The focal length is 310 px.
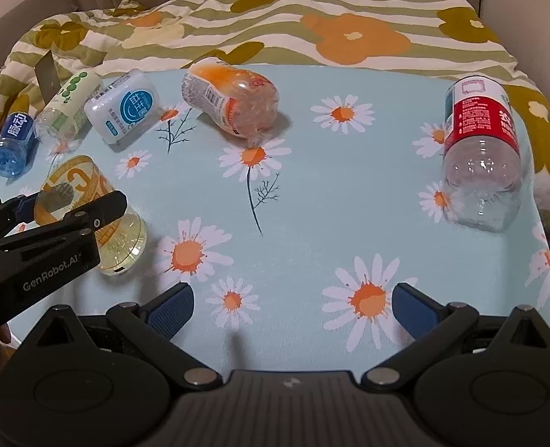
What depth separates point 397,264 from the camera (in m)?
0.19

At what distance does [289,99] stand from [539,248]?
25.8 centimetres

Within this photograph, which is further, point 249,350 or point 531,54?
point 531,54

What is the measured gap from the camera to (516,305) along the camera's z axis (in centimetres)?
13.7

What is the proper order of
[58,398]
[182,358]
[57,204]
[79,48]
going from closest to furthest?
[58,398] → [182,358] → [57,204] → [79,48]

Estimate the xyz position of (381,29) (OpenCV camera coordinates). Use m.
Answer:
(0.280, -0.515, 0.676)

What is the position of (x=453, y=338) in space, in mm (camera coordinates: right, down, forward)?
(45, 30, 66)

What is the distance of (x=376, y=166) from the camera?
0.24m

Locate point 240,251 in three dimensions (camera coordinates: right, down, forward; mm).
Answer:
(-24, 20, 217)

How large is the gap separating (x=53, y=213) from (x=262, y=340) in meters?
0.16

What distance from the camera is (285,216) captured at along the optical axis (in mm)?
226

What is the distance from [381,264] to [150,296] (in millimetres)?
162

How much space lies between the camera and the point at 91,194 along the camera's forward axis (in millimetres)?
171

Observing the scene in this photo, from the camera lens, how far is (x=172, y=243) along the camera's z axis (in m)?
0.23

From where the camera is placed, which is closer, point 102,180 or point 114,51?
point 102,180

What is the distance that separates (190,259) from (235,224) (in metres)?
0.04

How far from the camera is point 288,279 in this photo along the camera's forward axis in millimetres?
201

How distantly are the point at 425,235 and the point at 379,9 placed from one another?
0.90m

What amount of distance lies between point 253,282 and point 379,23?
820 millimetres

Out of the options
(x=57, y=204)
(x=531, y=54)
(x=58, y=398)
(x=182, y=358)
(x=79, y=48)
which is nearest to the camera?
(x=58, y=398)

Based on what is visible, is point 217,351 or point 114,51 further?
point 114,51

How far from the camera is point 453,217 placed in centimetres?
20.3

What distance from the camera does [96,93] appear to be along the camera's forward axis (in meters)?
0.34
